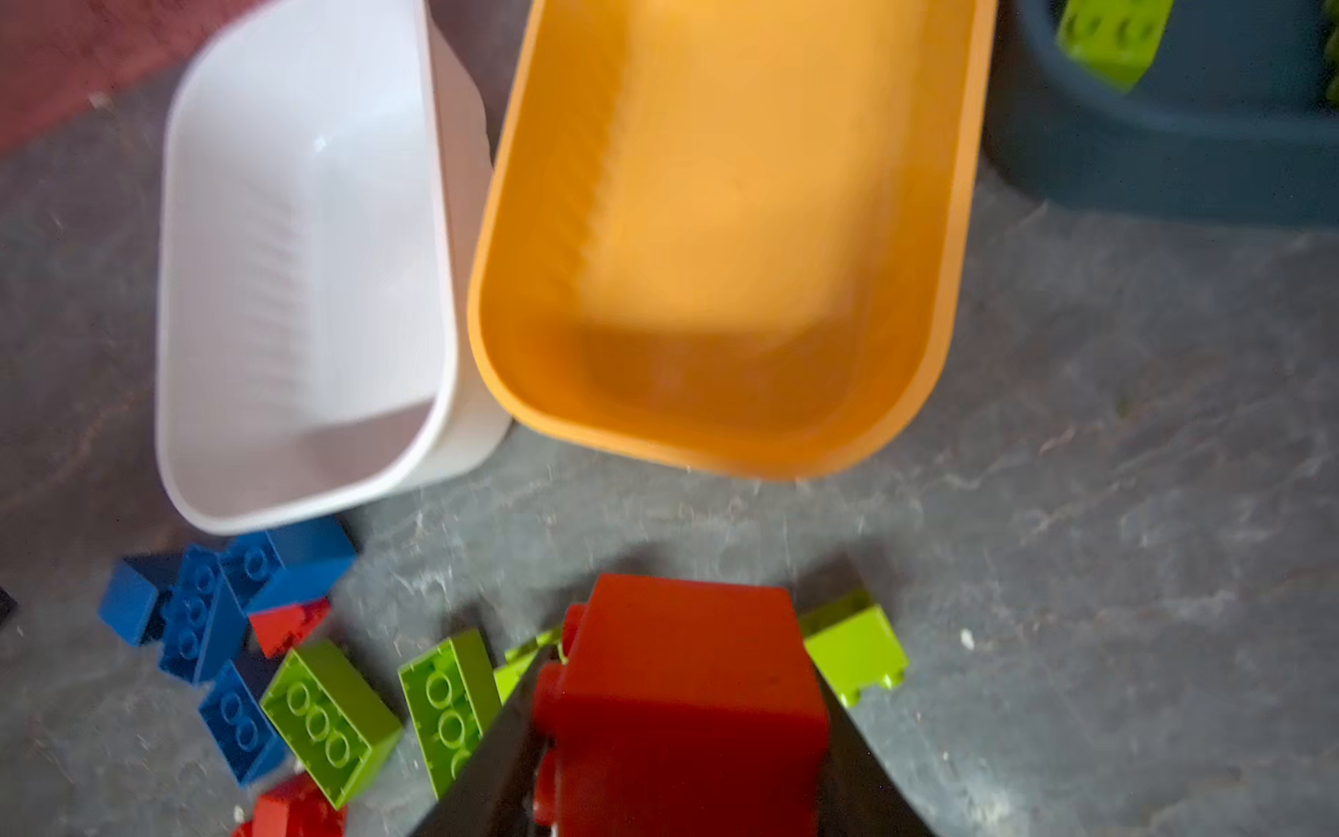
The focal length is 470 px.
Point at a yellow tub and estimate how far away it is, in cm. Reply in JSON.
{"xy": [713, 291], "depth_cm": 21.8}
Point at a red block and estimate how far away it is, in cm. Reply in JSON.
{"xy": [681, 713], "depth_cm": 6.7}
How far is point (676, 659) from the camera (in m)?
0.075
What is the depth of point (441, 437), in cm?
18.0
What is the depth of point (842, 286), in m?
0.204
